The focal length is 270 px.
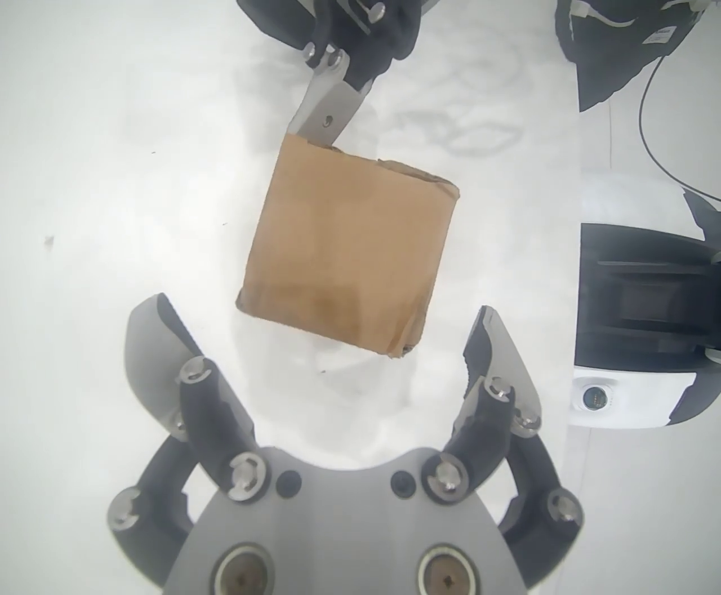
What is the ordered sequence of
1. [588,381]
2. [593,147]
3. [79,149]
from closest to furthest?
[79,149], [588,381], [593,147]

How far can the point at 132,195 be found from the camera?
19.7cm

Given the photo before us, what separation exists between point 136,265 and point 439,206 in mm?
217

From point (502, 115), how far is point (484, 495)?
304 millimetres

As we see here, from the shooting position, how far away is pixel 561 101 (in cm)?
20.7

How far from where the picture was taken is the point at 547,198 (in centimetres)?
20.6

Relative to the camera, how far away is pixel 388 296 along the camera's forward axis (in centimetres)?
12.2

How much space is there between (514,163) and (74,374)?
15.09 inches

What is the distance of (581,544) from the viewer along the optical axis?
907mm

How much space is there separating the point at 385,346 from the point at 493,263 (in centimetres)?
13.4

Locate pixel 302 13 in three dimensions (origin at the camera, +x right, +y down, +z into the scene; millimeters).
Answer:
(-31, -184, 162)

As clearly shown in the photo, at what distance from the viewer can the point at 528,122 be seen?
0.206m

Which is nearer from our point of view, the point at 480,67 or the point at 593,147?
the point at 480,67

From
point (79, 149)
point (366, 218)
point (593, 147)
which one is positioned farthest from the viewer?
point (593, 147)

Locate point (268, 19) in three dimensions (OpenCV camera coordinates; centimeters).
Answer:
(-5.5, -18.6, 16.8)

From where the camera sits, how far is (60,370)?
19.6 cm

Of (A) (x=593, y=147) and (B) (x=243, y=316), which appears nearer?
(B) (x=243, y=316)

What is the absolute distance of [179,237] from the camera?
19.8 centimetres

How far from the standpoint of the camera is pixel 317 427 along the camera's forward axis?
20.1 centimetres

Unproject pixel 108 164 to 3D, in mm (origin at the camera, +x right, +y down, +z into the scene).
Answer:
(-187, -102, 196)

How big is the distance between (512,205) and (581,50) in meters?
0.152

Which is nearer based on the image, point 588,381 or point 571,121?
point 571,121

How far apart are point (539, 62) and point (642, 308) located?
0.635 metres
